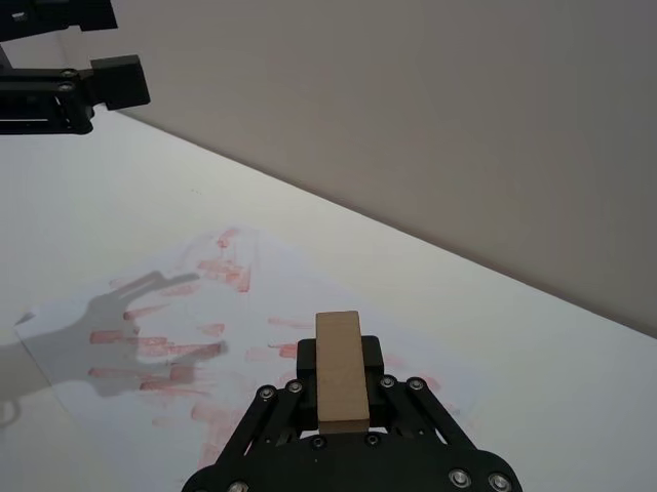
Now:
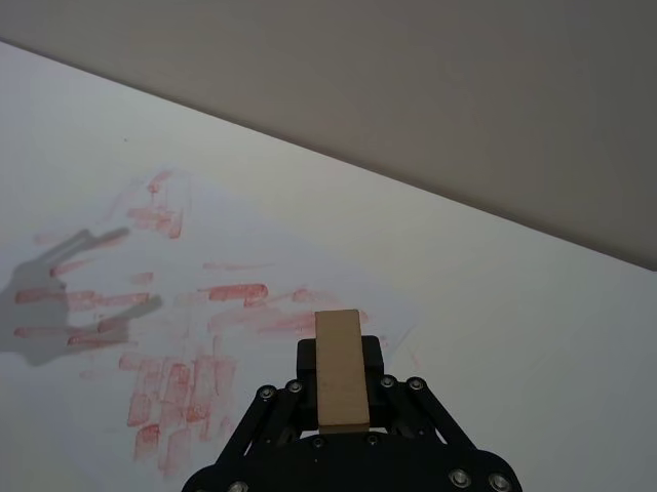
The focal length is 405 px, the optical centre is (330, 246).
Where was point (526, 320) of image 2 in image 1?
[600, 407]
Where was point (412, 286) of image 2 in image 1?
[479, 361]
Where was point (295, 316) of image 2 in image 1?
hidden
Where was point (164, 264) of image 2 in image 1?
[234, 317]
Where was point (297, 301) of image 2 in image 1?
hidden
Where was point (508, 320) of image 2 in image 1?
[582, 405]
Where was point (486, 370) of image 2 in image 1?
[565, 457]
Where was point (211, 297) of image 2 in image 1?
[281, 354]
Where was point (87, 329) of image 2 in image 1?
[159, 375]
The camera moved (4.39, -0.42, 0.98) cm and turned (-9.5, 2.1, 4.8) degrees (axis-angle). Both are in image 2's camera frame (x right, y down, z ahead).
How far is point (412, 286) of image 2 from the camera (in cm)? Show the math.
Same point in image 1: (479, 361)
Lens distortion: small
Without the rotation = (479, 361) rotated by (9.5, -2.1, -4.8) degrees = (464, 279)
Parallax in x = 464 - 412 = 52 px
Pixels from centre = 464 - 330 = 134 px
Depth = (focal length · move right - pixels from centre · move ahead) / parallax = (405 · 4.39 - 134 · 0.98) / 52 = (1777.95 - 131.32) / 52 = 1646.63 / 52 = 31.7 cm
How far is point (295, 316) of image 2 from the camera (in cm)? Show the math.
Same point in image 1: hidden, so can't triangulate
Depth ≈ 28.4 cm
